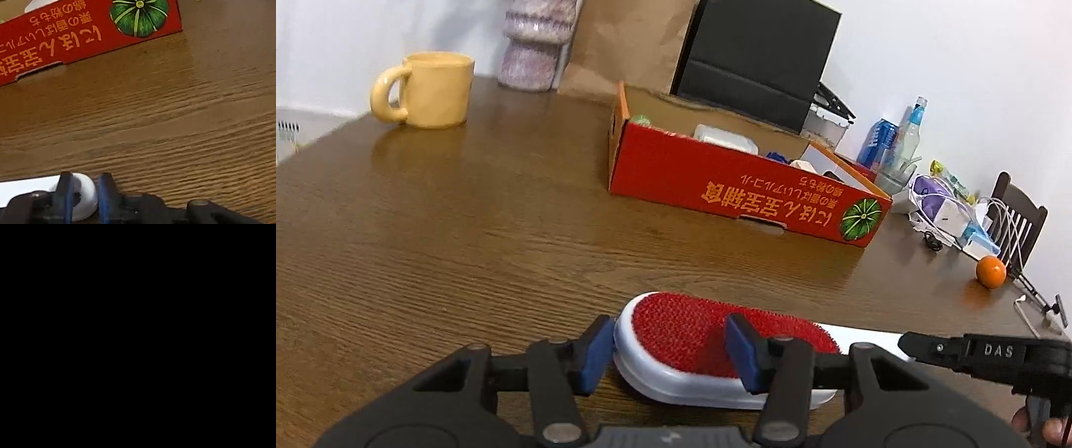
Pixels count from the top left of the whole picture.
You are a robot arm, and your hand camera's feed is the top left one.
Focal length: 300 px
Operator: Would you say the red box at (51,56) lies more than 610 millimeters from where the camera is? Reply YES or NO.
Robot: NO
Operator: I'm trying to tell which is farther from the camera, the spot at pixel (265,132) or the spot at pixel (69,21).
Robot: The spot at pixel (69,21)
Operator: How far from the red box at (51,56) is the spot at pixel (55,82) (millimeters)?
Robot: 32 millimeters
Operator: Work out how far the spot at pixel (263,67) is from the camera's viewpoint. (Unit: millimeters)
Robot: 225 millimeters
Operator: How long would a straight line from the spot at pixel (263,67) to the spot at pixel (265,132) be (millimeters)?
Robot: 72 millimeters
